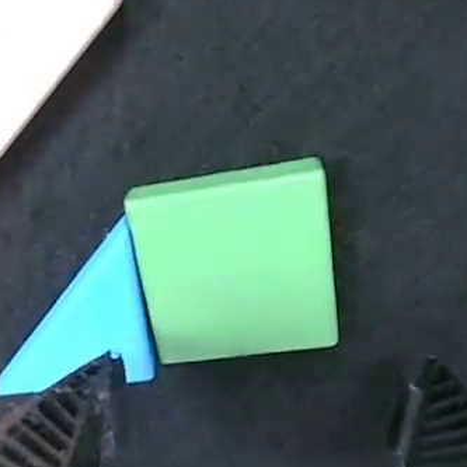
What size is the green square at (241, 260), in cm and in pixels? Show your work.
Physical size ≈ 3.7 cm
Opposite edges: (139, 271), (331, 251)
Size in the image = √((331 - 139)² + (271 - 251)²) = 193 px
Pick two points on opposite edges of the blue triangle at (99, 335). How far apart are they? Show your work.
Physical size ≈ 2.6 cm
Opposite edges: (56, 303), (152, 376)
Size in the image = √((152 - 56)² + (376 - 303)²) = 121 px
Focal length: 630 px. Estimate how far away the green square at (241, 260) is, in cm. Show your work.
Distance = focal length × physical size / size in the image = 630 × 3.7 / 193 = 12.1 cm
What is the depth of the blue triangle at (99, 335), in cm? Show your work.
Distance = focal length × physical size / size in the image = 630 × 2.6 / 121 = 13.5 cm
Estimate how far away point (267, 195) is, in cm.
11.4
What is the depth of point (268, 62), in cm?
10.9
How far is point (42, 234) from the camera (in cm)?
12.7
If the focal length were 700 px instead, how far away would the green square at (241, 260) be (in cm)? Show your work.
Distance = focal length × physical size / size in the image = 700 × 3.7 / 193 = 13.4 cm
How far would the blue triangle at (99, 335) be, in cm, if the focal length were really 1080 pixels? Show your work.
Distance = focal length × physical size / size in the image = 1080 × 2.6 / 121 = 23.2 cm
